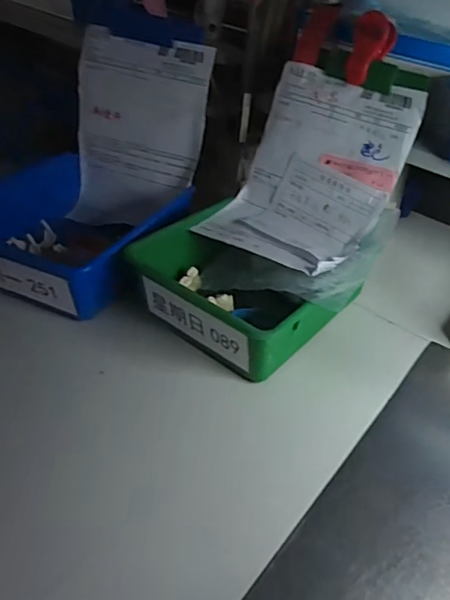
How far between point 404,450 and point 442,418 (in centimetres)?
5.0

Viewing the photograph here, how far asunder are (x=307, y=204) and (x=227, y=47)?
29.1cm

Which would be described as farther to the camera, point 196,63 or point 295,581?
point 196,63

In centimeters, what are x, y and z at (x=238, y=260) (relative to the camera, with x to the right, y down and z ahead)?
(1.4, -3.8, 46.6)

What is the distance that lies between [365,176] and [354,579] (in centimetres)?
30.0

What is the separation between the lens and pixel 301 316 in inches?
14.62

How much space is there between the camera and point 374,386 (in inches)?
15.89

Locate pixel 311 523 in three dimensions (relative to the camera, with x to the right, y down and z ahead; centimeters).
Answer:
(5.5, 13.5, 31.4)

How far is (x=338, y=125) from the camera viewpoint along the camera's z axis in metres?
0.440

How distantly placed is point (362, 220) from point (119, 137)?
27.3 cm

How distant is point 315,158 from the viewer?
1.482 ft

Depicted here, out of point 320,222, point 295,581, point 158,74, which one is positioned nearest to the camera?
point 295,581

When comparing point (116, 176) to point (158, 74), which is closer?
point (158, 74)

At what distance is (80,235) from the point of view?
0.590 meters

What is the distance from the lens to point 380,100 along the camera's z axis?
1.372 ft

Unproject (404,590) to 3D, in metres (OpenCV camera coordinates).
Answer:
(0.101, 0.161, 0.281)

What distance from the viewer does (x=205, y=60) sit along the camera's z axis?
46.7 cm

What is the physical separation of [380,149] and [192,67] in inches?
7.69

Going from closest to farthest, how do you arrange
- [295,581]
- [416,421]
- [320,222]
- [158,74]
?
[295,581], [416,421], [320,222], [158,74]

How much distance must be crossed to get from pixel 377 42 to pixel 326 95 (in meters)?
0.063

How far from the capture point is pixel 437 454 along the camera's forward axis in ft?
1.131

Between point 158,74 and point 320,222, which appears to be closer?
point 320,222

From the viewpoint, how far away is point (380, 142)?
0.418 meters
